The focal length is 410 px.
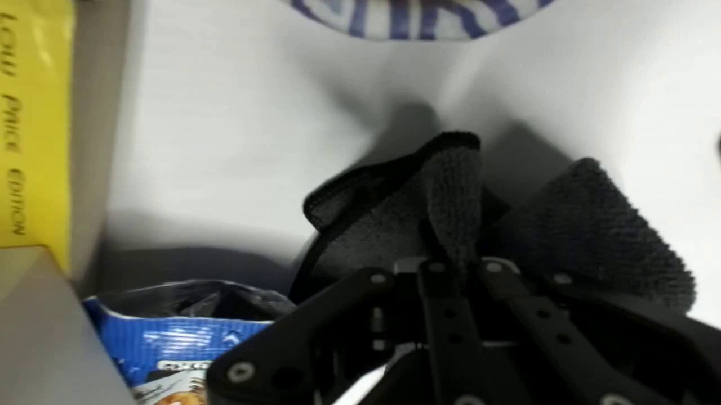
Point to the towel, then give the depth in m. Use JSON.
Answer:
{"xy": [585, 230], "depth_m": 0.156}

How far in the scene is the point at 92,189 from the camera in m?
0.16

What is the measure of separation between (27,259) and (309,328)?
109 millimetres

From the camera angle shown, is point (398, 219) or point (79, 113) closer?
point (79, 113)

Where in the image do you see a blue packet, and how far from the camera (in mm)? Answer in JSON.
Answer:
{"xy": [174, 338], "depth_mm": 177}

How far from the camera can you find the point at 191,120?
16.8cm

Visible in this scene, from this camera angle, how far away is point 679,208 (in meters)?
0.23

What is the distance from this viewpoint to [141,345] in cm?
17.6

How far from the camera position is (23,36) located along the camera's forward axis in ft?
0.35

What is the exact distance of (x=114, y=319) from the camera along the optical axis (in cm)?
16.7

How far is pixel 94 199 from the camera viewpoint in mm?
165

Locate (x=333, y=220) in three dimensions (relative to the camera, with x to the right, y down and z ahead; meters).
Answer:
(-0.014, 0.008, 0.193)

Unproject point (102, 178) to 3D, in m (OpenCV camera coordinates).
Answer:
(-0.106, -0.011, 0.167)

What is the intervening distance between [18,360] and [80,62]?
9.2cm

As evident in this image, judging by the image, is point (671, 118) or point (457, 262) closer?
point (457, 262)

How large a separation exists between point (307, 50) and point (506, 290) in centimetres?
11.1

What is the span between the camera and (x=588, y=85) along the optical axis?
0.18m

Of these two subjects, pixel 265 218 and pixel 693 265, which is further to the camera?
pixel 693 265

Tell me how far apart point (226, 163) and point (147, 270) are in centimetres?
7.7
